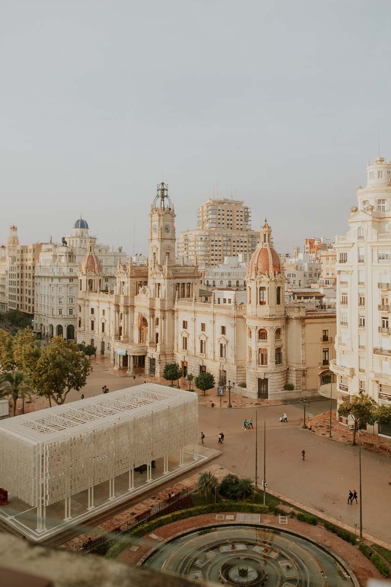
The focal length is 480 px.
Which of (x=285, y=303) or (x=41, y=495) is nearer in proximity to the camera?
(x=41, y=495)

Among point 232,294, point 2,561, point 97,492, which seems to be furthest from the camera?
point 232,294

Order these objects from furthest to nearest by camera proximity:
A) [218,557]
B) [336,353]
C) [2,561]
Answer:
[336,353]
[218,557]
[2,561]

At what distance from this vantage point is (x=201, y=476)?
2726 cm

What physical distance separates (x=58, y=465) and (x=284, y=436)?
19.1m

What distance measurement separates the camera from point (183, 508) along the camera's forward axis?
87.8ft

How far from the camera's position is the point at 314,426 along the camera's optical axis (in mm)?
39887

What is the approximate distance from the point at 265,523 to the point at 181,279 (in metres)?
39.9

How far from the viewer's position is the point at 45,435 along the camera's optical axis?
2482cm

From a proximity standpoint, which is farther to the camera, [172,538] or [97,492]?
[97,492]

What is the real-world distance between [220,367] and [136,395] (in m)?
22.7

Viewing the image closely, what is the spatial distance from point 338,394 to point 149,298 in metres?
28.4

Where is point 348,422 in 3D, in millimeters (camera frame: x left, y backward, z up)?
(-12490, -39287, -10427)

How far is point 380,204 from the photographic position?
43.9m

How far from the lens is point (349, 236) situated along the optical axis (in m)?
39.2

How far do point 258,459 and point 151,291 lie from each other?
3261cm

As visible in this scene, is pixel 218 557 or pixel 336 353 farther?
pixel 336 353

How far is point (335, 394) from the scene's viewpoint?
44137mm

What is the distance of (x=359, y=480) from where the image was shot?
29.4 meters

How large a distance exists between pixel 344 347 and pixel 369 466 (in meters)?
10.6

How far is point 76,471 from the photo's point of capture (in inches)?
989

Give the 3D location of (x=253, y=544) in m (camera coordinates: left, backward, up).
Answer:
(-2.74, -23.21, -11.63)

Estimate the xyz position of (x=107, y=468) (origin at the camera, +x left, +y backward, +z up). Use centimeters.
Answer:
(461, -2664, -924)
